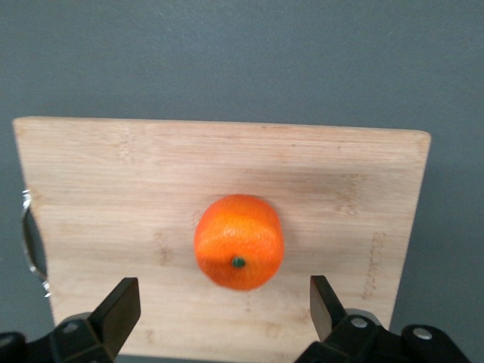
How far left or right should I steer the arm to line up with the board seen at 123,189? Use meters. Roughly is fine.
0.09 meters left, more or less.

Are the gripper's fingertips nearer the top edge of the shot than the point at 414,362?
Yes.

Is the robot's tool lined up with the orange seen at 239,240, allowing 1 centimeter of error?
no

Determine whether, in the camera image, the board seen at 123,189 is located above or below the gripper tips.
In the camera image, the board seen at 123,189 is above the gripper tips.

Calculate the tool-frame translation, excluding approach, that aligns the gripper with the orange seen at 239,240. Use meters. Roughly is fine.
Move 0.01 meters right and 0.02 meters up.

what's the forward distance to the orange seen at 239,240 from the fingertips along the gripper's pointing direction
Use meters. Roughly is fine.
Looks like 0.03 meters.

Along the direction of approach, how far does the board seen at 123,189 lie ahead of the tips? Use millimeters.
88 millimeters more.

